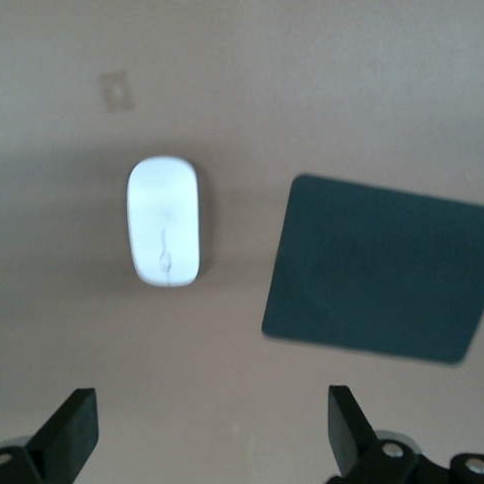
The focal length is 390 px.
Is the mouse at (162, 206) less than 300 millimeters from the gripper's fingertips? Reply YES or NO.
YES

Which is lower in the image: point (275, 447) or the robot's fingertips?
point (275, 447)

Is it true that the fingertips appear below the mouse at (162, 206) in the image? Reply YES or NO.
YES

